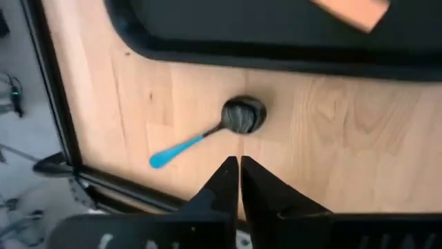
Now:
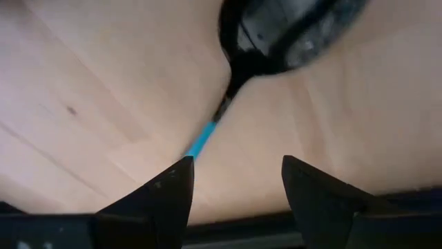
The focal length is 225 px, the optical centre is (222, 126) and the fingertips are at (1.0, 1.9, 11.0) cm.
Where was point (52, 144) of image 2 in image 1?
[128, 104]
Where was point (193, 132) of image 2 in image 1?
[192, 135]
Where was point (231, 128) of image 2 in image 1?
[208, 143]
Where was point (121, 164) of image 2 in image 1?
[150, 132]
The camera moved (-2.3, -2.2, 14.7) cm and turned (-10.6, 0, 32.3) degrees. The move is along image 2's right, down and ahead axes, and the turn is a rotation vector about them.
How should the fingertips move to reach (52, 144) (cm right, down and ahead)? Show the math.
In image 1: (128, 104)
Lens distortion: small
With the camera's turn undone = (128, 104) rotated by (10.6, 0, -32.3) degrees = (118, 118)
Disparity in x = 118 - 52 = 66 px
Pixels from centre = 118 - 222 = -104 px
Depth = (focal length * move right - pixels from centre * move ahead) / disparity = (225 * (-2.3) - (-104) * 14.7) / 66 = (-517.5 - (-1528.8)) / 66 = 1011.3 / 66 = 15.3 cm
Right of the camera ~ -11.8 cm
Down from the camera ~ 1.2 cm
Offset = (right, down, depth) - fingertips = (-11.8, 1.2, 15.3) - (1.0, 1.9, 11.0) = (-12.8, -0.7, 4.3) cm
Between the fingers? no
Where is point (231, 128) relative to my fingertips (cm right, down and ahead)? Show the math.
In image 1: (208, 143)
Lens distortion: small
With the camera's turn undone = (208, 143) rotated by (10.6, 0, -32.3) degrees = (208, 108)
Disparity in x = 208 - 231 = -23 px
Pixels from centre = 208 - 222 = -14 px
Depth = (focal length * move right - pixels from centre * move ahead) / disparity = (225 * (-2.3) - (-14) * 14.7) / (-23) = (-517.5 - (-205.8)) / (-23) = -311.7 / (-23) = 13.6 cm
Right of the camera = (x - centre x) * depth / focal length = (231 - 222) * 13.6 / 225 = 0.5 cm
Down from the camera = (y - centre y) * depth / focal length = (128 - 126) * 13.6 / 225 = 0.1 cm
Offset = (right, down, depth) - fingertips = (0.5, 0.1, 13.6) - (1.0, 1.9, 11.0) = (-0.5, -1.8, 2.6) cm
Between the fingers? no
